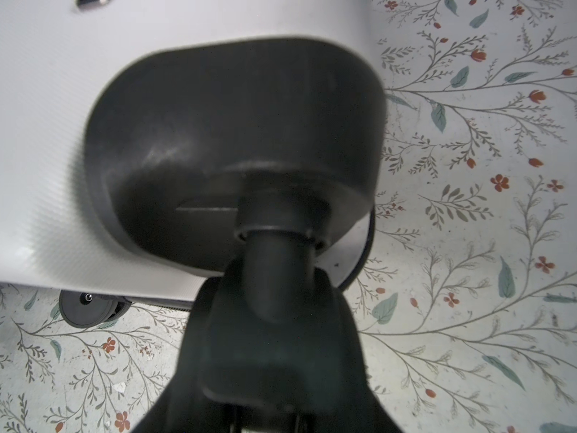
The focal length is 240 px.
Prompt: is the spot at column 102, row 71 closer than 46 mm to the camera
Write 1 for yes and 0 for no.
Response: 0

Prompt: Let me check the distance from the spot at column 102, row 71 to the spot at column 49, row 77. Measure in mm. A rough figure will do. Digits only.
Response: 16

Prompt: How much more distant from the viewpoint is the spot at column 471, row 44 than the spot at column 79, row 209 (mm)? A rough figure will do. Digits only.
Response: 248

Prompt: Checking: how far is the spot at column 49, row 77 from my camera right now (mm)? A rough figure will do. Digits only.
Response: 61

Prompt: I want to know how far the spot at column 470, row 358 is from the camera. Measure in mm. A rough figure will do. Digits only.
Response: 234

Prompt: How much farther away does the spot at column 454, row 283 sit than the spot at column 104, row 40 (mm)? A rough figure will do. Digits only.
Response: 189

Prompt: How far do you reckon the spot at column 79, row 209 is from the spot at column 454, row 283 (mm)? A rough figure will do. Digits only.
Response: 293

